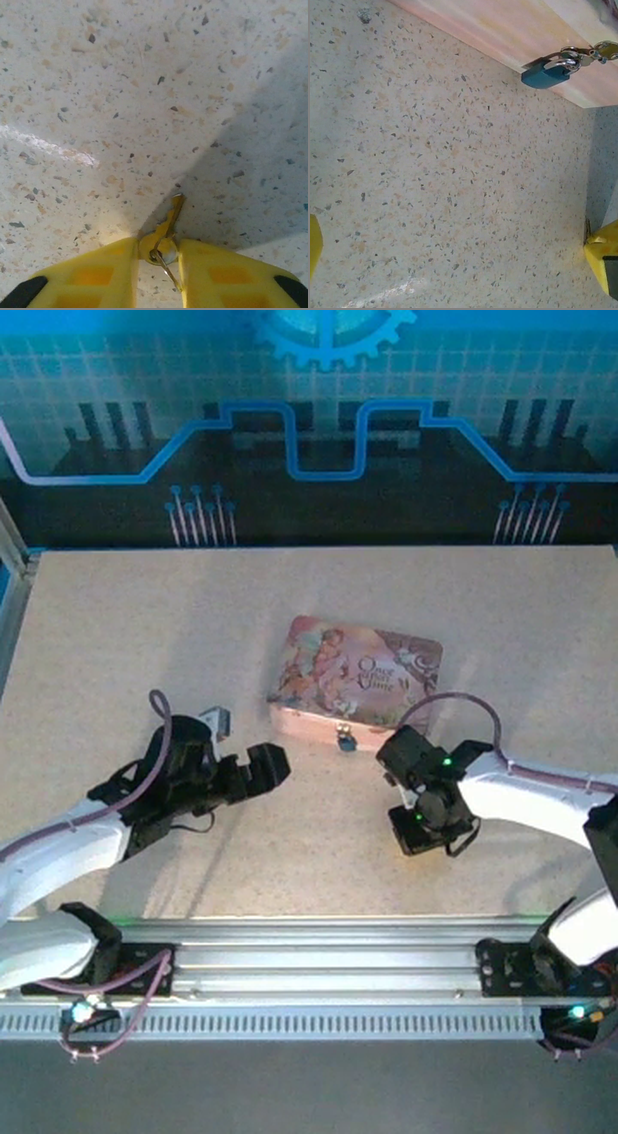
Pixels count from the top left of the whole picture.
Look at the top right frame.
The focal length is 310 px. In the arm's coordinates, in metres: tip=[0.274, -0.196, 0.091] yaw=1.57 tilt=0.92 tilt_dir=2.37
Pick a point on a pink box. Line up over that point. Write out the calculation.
Pink box: pixel (472, 2)
Going straight down, the gripper lands at: (361, 203)
Offset right in the image ≈ 0.035 m
Offset up in the image ≈ 0.102 m
Image right, in the arm's axes = (cos(yaw), sin(yaw)) = (cos(1.57), sin(1.57)) = (0.001, 1.000)
Image up, in the arm's axes = (-sin(yaw), cos(yaw)) = (-1.000, 0.001)
Move = offset right × image right + offset up × image up = 0.035 × (0.001, 1.000) + 0.102 × (-1.000, 0.001) = (-0.102, 0.035) m
Target = tip + move = (0.274, -0.196) + (-0.102, 0.035) = (0.172, -0.161) m
Length of the move = √((-0.102)² + 0.035²) = 0.108 m
Lined up before the move (within 0.02 m)? 0.108 ≥ 0.02, so no
